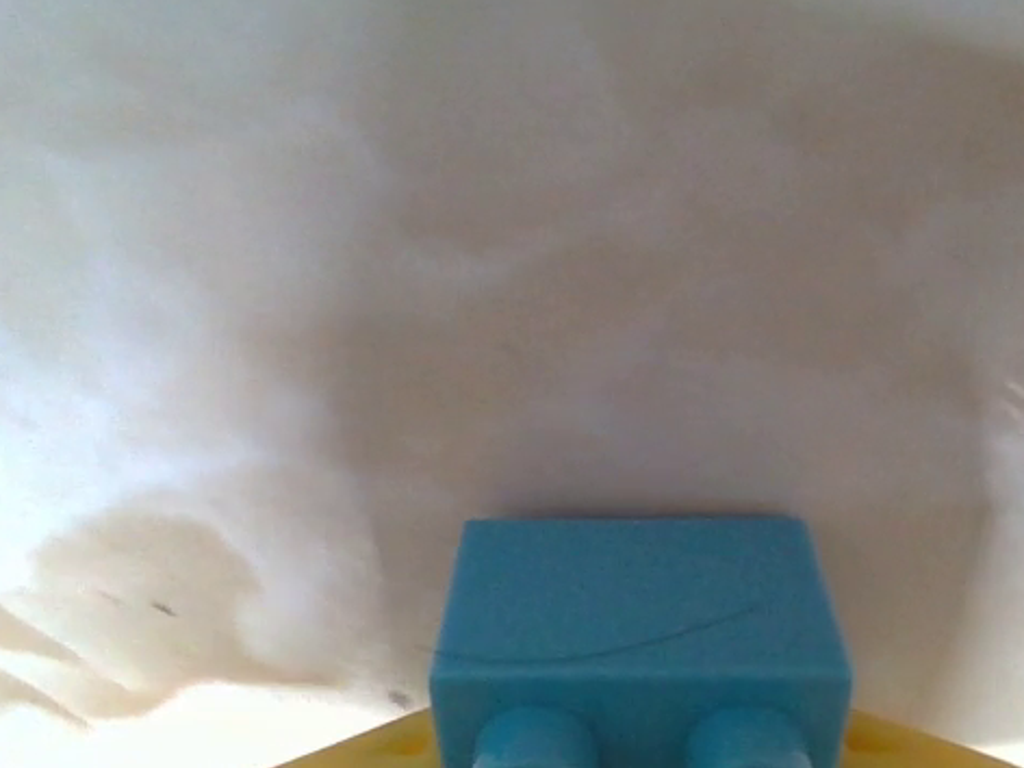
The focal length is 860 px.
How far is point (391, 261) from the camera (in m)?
0.071
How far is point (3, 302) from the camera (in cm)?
7.6
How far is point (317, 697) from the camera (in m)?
0.097
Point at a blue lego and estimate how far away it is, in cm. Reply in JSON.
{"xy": [641, 675], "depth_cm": 6.4}
